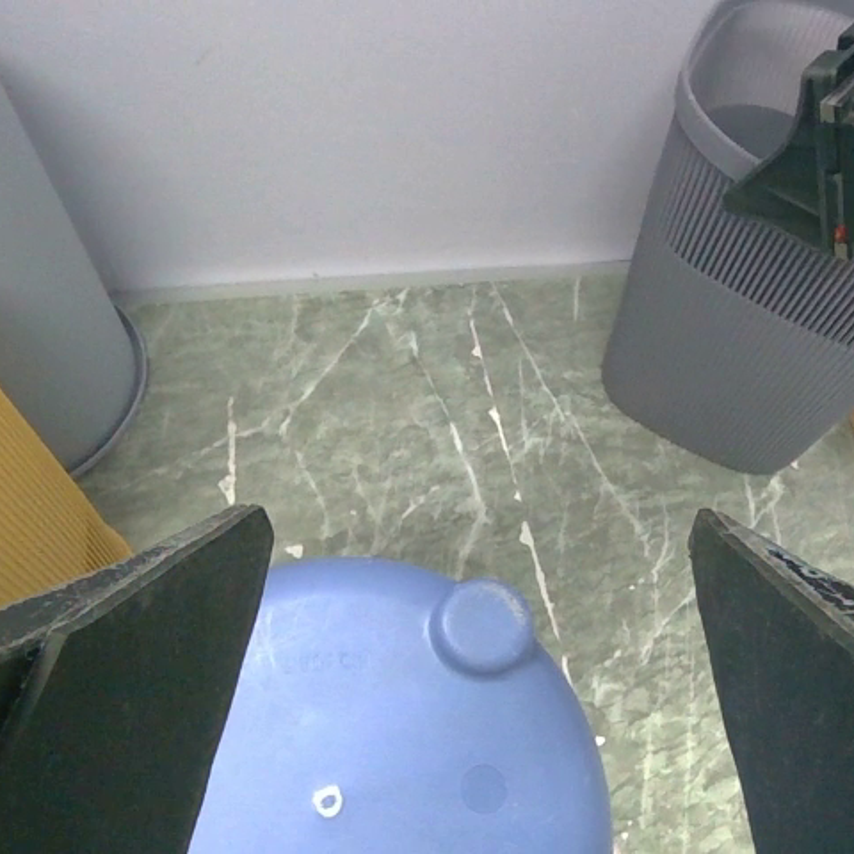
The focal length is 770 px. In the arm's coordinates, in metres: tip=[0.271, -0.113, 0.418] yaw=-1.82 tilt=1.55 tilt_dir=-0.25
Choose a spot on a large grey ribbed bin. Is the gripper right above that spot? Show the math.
Large grey ribbed bin: at (726, 338)
Going straight down, the gripper lands at: (433, 734)
Error right in the image: about 0.192 m
Error up in the image: about 0.312 m
Image right, in the arm's axes = (cos(yaw), sin(yaw)) = (cos(-1.82), sin(-1.82)) = (-0.247, -0.969)
Image up, in the arm's axes = (-sin(yaw), cos(yaw)) = (0.969, -0.247)
Move = error right * image right + error up * image up = 0.192 * (-0.247, -0.969) + 0.312 * (0.969, -0.247) = (0.255, -0.263) m
New position = tip + move = (0.271, -0.113) + (0.255, -0.263) = (0.526, -0.376) m
Distance to move = sqrt(0.255^2 + (-0.263)^2) = 0.366 m
Lined up (within 0.02 m)? 0.366 >= 0.02, so no
